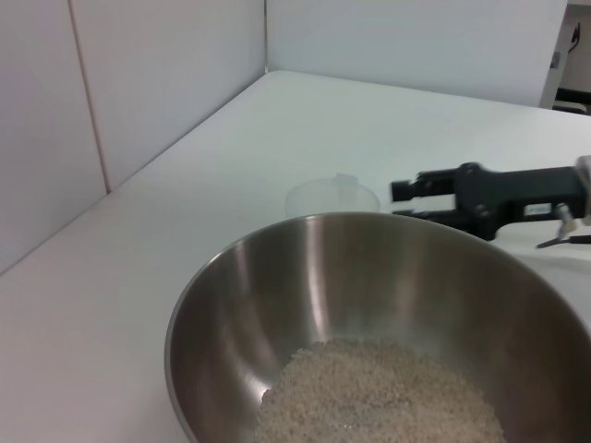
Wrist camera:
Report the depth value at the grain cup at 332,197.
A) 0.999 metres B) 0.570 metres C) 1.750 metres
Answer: B) 0.570 metres
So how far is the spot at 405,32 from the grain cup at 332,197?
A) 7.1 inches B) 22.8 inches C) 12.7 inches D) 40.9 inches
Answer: C) 12.7 inches
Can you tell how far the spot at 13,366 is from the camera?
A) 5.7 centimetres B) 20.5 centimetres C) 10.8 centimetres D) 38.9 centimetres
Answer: D) 38.9 centimetres
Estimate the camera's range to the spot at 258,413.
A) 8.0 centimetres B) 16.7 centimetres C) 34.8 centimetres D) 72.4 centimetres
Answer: C) 34.8 centimetres
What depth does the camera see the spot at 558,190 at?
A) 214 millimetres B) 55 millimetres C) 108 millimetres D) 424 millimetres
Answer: D) 424 millimetres
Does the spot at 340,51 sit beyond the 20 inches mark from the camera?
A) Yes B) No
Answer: A) Yes
